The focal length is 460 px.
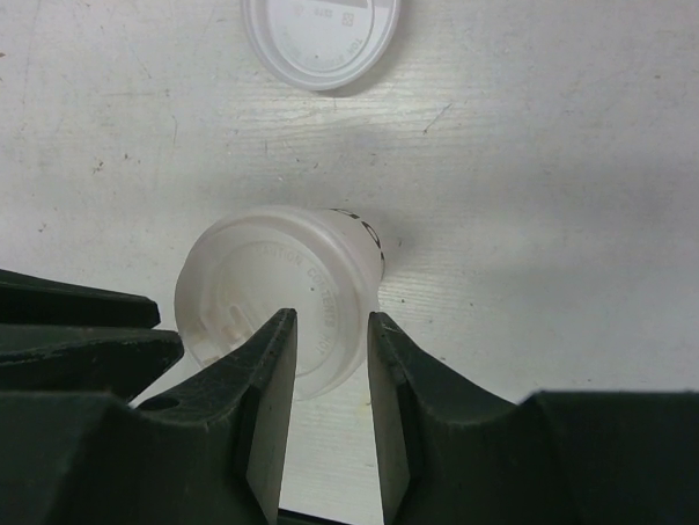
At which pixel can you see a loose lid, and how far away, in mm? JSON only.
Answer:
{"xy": [319, 27], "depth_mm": 260}

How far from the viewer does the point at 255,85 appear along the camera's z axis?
28.7cm

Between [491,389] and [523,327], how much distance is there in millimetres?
47

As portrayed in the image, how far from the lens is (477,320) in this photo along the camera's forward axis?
11.25 inches

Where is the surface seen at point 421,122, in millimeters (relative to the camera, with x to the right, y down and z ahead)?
(42, -82, 267)

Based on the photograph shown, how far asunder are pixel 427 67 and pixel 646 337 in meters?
0.199

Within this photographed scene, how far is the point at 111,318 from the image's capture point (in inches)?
6.74

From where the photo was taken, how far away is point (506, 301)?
278mm

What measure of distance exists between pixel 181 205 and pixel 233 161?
5.3 centimetres

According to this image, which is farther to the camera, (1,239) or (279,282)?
(1,239)

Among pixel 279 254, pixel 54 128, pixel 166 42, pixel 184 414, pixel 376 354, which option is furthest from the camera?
pixel 54 128

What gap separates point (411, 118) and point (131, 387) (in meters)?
0.203

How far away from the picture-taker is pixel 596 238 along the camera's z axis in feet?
0.845

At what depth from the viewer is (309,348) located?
0.603 ft

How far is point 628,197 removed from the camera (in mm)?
249

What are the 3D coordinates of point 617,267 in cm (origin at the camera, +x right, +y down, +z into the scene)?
(15.1, 0.3, 25.8)

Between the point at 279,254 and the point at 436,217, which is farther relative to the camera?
the point at 436,217

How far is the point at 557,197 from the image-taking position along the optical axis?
25.8 centimetres
